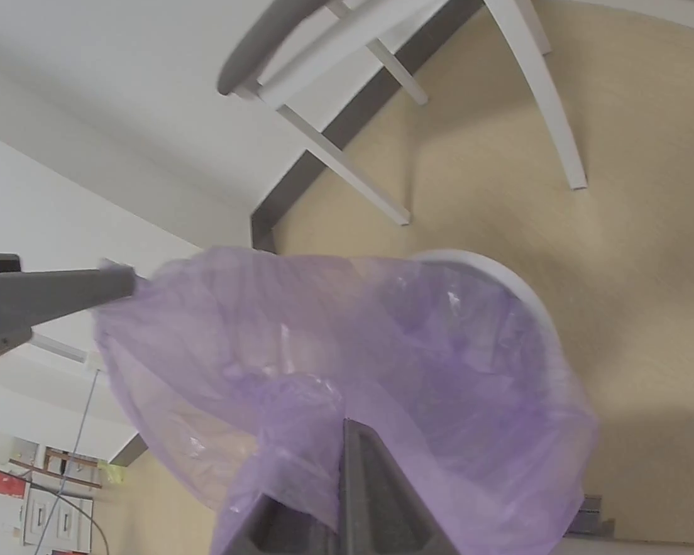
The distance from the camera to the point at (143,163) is 30.9in.
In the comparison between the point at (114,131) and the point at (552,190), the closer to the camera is the point at (552,190).
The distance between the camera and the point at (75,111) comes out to 25.7in.
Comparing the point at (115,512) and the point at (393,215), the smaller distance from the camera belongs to the point at (393,215).
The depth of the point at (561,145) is 14.3in.
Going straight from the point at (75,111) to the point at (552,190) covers 45.0in.
